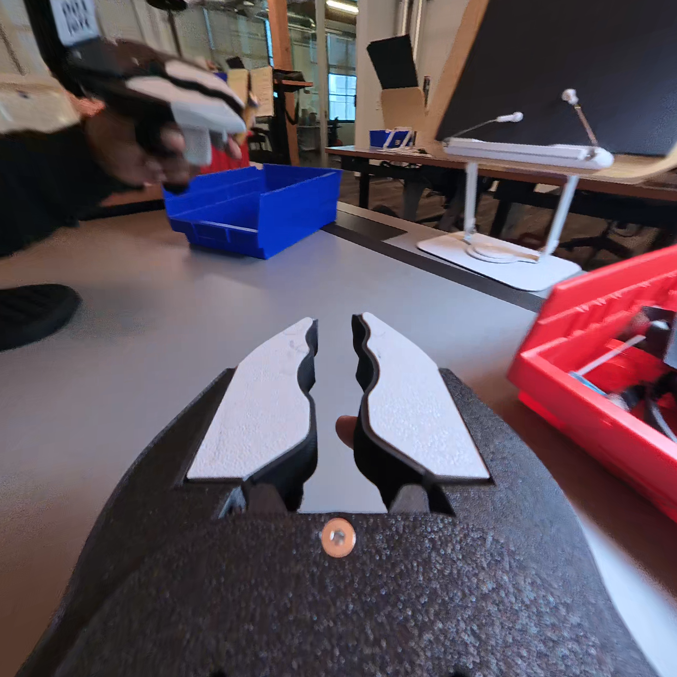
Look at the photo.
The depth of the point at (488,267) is 45.3 centimeters.
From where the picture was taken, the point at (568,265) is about 46.2 centimeters away.
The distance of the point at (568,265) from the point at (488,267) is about 13.4 centimeters.
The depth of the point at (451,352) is 29.5 centimeters.
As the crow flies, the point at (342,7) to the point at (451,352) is 678.5 centimeters.
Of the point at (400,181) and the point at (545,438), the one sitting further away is the point at (400,181).
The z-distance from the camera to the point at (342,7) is 453.5 centimeters.
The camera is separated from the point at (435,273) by 44.4 centimeters.
